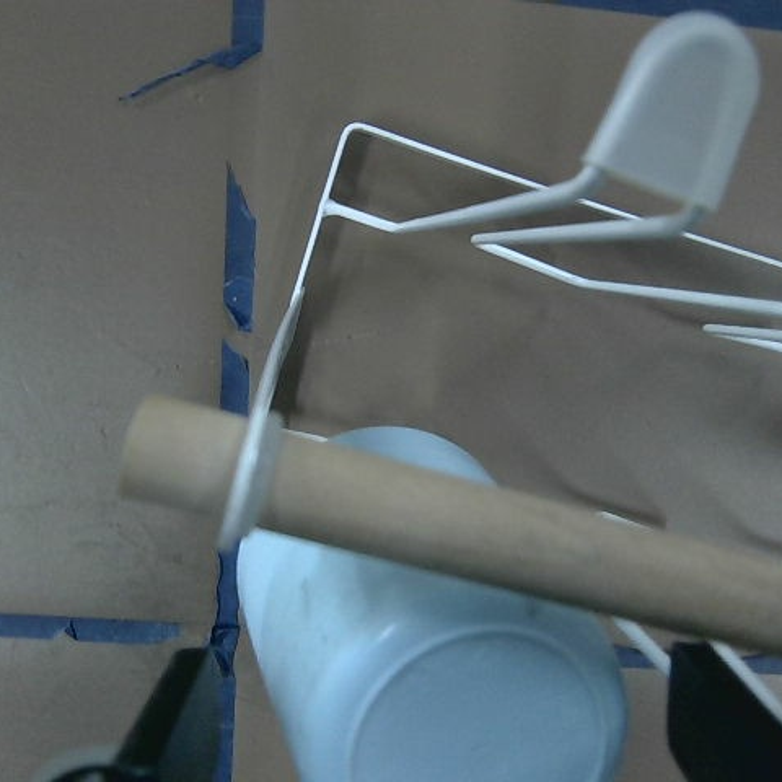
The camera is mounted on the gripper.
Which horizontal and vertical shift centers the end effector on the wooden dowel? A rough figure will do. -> left 2 cm, then up 5 cm
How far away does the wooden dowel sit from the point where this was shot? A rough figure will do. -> around 9 cm
